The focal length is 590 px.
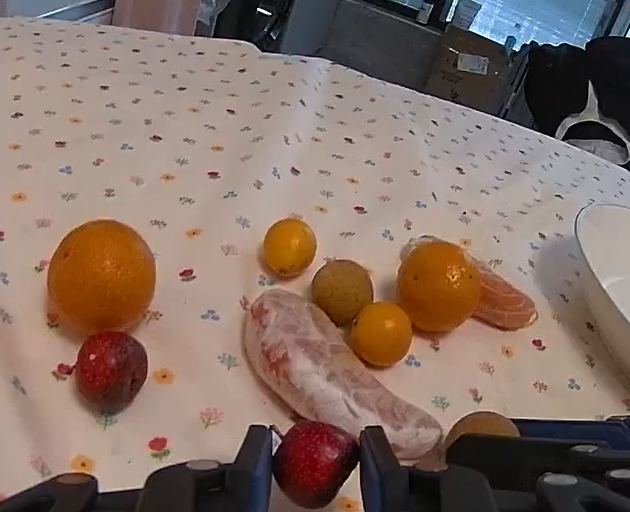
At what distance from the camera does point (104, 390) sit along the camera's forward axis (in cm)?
17.3

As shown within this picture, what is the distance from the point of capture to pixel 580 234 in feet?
1.028

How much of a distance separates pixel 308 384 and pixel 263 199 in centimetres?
13.2

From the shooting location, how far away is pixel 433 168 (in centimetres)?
40.4

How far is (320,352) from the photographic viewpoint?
20.8 centimetres

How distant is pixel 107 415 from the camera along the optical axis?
18.2 cm

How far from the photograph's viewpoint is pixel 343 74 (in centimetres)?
51.3

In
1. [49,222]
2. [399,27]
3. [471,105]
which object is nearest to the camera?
[49,222]

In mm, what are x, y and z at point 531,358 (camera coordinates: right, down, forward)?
(105, 48, 270)

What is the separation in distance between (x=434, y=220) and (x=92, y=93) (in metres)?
0.233

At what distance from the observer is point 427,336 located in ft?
0.860

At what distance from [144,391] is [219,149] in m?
0.183

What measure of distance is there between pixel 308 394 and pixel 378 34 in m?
2.746

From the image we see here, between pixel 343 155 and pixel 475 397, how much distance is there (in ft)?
0.644

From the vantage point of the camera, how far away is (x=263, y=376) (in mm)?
207

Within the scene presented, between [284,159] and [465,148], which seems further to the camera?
[465,148]

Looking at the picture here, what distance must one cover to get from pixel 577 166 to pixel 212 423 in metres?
0.469

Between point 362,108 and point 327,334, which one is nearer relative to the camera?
point 327,334

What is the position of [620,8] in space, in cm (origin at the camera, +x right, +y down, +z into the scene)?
(140.0, -117.1, 229.9)

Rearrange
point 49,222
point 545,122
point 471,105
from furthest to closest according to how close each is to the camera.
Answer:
1. point 471,105
2. point 545,122
3. point 49,222

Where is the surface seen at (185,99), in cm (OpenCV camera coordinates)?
(-8.8, -10.7, 38.7)

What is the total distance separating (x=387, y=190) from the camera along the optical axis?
35.9 cm
